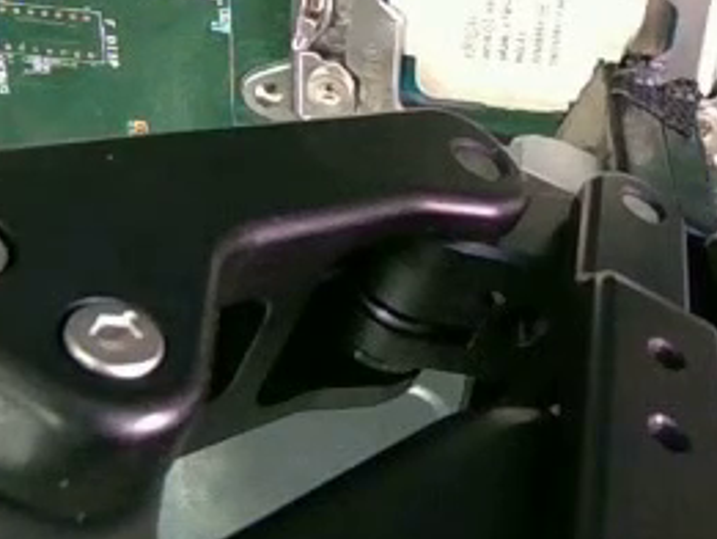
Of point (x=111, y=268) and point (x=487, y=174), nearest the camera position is point (x=111, y=268).
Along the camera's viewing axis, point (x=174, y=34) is 0.21 meters out.
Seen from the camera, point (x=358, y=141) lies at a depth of 0.11 meters.
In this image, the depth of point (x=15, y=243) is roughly 0.08 meters.
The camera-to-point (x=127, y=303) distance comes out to 0.08 meters.
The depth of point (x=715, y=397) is 0.09 meters.
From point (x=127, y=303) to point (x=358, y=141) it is 0.03 meters.
